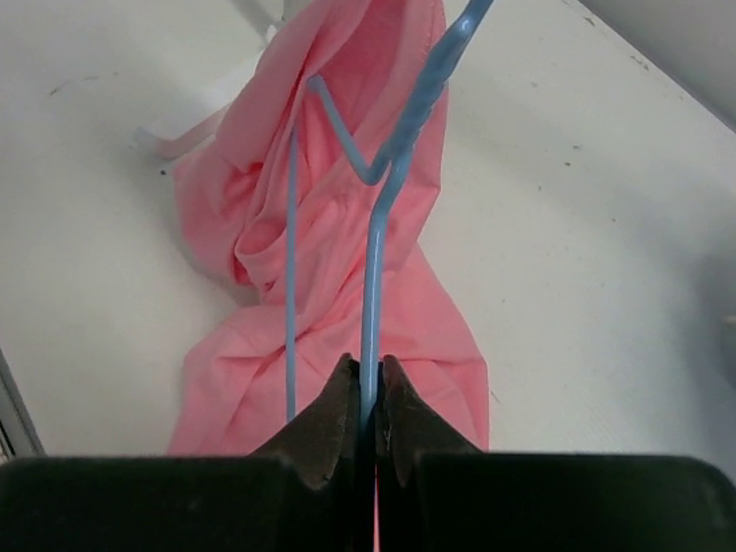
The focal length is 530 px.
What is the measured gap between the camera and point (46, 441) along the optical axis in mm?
326

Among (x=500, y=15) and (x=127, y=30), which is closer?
(x=127, y=30)

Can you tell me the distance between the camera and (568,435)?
1.223ft

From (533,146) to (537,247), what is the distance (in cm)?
11.9

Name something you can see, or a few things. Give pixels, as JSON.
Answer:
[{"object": "hanger", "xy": [372, 282]}]

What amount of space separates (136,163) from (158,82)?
0.097 meters

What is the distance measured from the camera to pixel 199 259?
38.0cm

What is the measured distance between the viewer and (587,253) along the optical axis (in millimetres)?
456

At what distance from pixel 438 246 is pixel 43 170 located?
32.6 cm

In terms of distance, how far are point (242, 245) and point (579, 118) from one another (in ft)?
1.280

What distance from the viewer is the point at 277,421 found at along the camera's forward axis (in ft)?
0.983

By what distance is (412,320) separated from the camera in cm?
36.2

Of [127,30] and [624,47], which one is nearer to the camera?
[127,30]

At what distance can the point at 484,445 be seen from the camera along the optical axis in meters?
0.352

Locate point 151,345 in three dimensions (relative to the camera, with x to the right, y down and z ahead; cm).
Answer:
(-15.2, 4.8, 36.5)

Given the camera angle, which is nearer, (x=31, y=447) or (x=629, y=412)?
(x=31, y=447)

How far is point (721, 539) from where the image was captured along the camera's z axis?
0.030 meters

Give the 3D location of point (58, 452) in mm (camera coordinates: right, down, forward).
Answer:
(-195, 111, 324)
